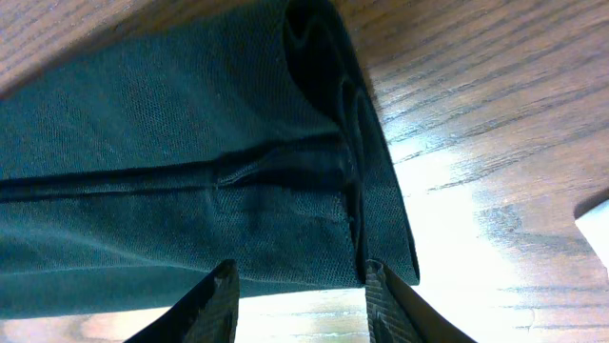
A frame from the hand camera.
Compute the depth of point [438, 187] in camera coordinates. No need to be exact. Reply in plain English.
Close to 12 cm.

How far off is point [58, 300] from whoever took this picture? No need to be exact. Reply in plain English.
Depth: 21 cm.

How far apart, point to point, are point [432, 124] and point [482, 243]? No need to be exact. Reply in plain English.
Roughly 6 cm in a straight line.

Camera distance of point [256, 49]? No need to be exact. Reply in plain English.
Somewhere near 9 cm.

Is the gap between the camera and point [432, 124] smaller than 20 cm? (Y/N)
Y

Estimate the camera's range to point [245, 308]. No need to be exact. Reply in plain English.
Maybe 18 cm.

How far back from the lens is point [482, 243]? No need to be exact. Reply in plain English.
The depth is 13 cm.

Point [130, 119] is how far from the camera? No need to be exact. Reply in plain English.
Close to 12 cm.

